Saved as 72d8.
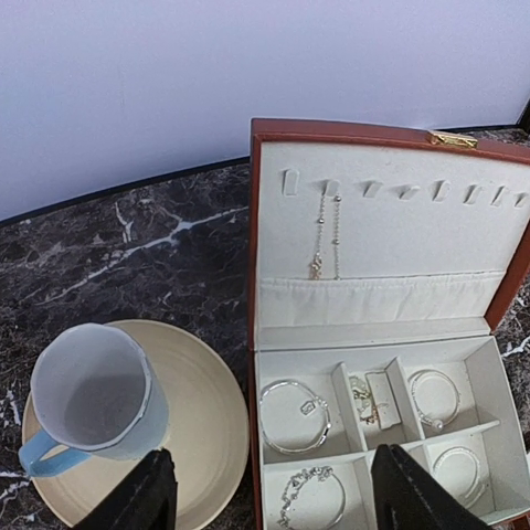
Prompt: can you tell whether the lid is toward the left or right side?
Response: Right

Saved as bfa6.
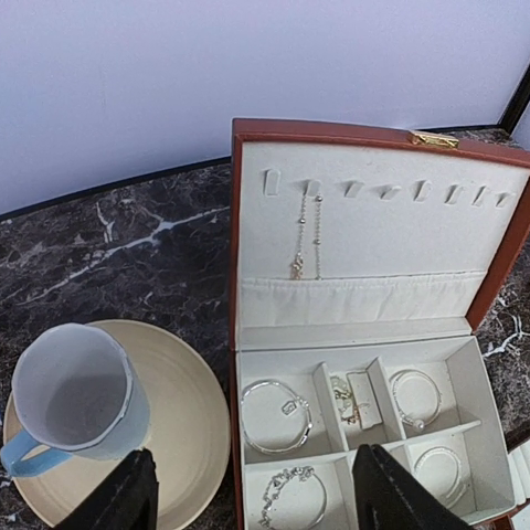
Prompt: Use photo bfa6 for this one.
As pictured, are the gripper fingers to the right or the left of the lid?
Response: Left

